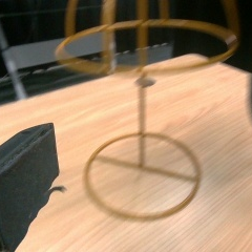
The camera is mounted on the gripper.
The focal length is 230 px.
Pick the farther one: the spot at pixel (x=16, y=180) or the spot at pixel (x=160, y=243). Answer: I'd go with the spot at pixel (x=160, y=243).
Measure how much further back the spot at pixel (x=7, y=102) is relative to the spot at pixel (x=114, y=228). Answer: About 152.2cm further away.
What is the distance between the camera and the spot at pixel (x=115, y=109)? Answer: It's about 45.8cm away.
